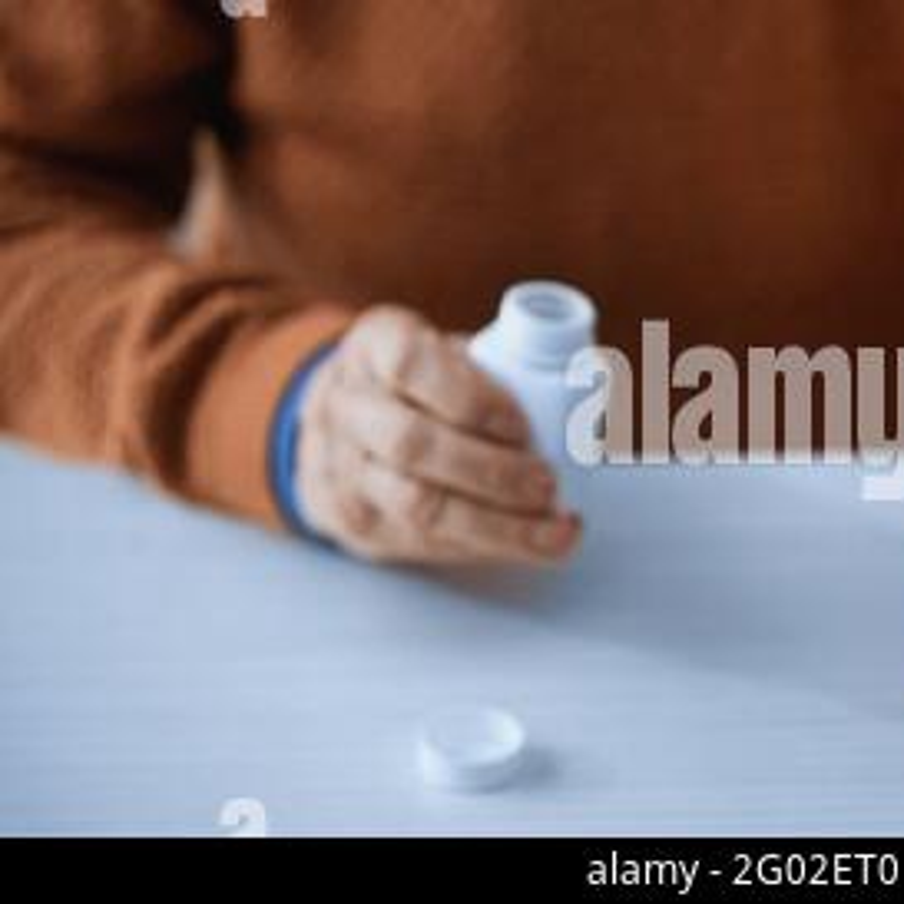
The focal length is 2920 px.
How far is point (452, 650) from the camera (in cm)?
114.1
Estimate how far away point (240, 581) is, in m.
1.175
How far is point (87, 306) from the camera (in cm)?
121.7
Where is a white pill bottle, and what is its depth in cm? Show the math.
Position in the image: (541, 362)
Edges: (528, 283), (567, 501)
Apparent span = √((567 − 528)² + (501 − 283)²) = 221 px
Real span ≈ 8.5 cm
Depth = focal length × real span / apparent span = 2920 × 8.5 / 221 = 112.3 cm
